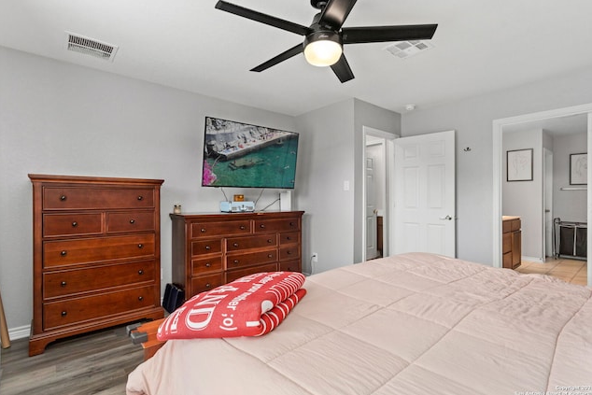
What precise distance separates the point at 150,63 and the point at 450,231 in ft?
12.5

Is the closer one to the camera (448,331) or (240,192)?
(448,331)

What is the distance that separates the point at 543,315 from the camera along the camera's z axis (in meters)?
1.22

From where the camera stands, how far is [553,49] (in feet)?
8.43

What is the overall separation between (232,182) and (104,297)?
1.68 m

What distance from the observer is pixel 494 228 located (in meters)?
3.54

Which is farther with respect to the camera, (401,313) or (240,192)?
(240,192)

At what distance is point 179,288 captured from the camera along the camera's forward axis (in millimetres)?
3219

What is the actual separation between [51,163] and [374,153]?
16.1 ft

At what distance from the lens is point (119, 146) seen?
314 cm

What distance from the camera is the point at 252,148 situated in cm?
368

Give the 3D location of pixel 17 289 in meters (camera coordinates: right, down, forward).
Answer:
(-2.39, 0.79, 2.63)

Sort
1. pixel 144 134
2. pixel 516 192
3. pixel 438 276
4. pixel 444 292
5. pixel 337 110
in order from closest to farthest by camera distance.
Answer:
pixel 444 292 → pixel 438 276 → pixel 144 134 → pixel 337 110 → pixel 516 192

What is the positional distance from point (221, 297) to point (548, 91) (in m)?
3.82

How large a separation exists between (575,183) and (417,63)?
4803mm

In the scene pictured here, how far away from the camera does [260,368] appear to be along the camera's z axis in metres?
0.88

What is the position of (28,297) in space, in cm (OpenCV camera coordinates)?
(-234, 87, 268)

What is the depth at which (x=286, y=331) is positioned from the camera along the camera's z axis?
3.64 ft

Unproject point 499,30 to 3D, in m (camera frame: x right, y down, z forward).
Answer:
(1.51, -1.25, 2.29)

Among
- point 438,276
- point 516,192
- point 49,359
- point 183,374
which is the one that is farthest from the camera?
point 516,192

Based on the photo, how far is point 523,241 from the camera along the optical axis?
5.51 metres

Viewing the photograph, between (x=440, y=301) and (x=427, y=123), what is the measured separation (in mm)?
3401
